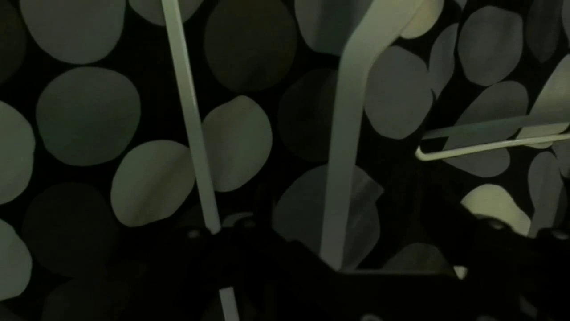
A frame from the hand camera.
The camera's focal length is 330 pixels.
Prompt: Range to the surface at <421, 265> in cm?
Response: 22.9 centimetres

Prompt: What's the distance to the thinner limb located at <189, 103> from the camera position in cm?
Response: 18.4 centimetres

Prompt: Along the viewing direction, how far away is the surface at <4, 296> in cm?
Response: 19.5 centimetres

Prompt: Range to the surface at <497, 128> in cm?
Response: 26.1 centimetres

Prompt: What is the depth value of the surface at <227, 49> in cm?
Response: 18.5 centimetres

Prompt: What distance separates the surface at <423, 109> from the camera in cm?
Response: 20.9 centimetres

